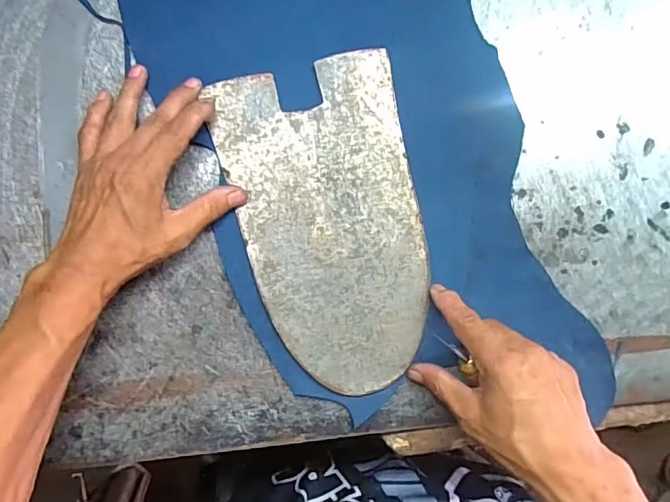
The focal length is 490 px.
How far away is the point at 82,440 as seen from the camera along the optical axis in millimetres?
371

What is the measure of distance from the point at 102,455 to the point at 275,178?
248 mm

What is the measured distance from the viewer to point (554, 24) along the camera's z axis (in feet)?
1.41

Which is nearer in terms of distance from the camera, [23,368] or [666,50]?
[23,368]

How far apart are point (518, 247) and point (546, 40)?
18.4 cm

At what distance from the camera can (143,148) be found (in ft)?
1.13

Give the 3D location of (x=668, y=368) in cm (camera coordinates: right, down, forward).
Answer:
(27.9, 9.8, 41.3)

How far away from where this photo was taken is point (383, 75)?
15.77 inches

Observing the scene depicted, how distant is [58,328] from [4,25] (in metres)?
0.25

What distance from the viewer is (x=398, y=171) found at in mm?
402

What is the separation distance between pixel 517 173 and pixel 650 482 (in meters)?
1.46

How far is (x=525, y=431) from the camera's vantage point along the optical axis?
31.4 centimetres

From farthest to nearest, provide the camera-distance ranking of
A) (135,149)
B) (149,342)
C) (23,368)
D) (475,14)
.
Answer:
(475,14)
(149,342)
(135,149)
(23,368)

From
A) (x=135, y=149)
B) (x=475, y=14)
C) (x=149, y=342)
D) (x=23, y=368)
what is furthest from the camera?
(x=475, y=14)

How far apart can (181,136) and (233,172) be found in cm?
5.2

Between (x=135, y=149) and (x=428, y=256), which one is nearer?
(x=135, y=149)

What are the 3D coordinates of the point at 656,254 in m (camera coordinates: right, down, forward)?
(0.274, 0.003, 0.422)

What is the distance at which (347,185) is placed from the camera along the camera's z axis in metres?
0.40

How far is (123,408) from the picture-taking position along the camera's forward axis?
1.232ft

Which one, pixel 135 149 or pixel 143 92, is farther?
pixel 143 92

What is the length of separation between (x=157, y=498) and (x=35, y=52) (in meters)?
1.08

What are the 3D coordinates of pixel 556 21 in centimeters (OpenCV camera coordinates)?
(19.3, -20.0, 43.0)

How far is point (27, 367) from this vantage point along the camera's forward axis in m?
0.29
